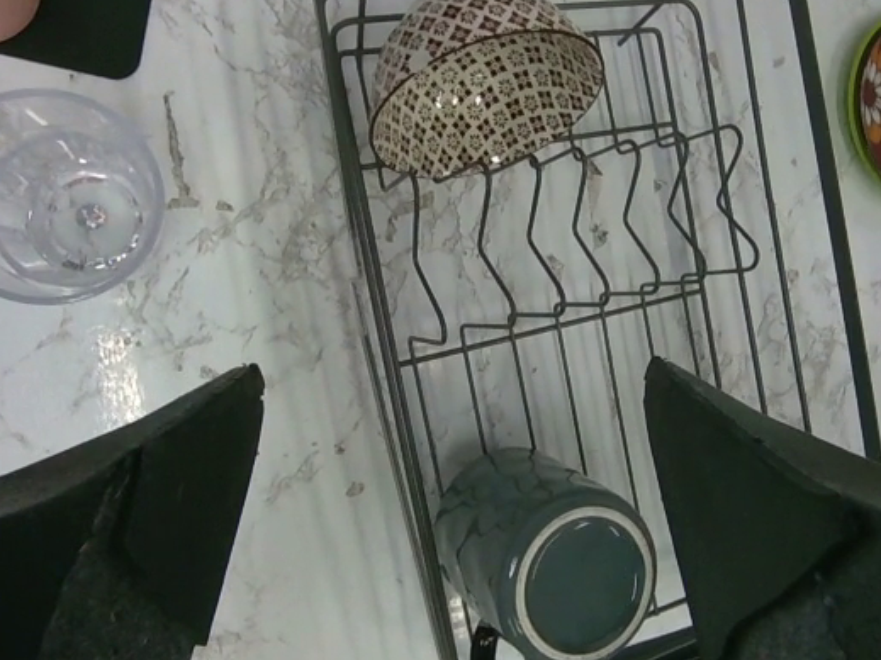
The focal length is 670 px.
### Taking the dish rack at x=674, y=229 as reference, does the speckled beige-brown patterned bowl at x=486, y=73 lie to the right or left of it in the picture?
left

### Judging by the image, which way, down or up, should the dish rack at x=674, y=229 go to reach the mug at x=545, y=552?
down

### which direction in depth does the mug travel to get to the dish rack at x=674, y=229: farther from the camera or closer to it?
farther

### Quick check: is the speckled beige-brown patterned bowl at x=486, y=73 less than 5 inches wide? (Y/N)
Y

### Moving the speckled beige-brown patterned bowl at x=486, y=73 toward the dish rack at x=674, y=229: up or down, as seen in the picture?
down

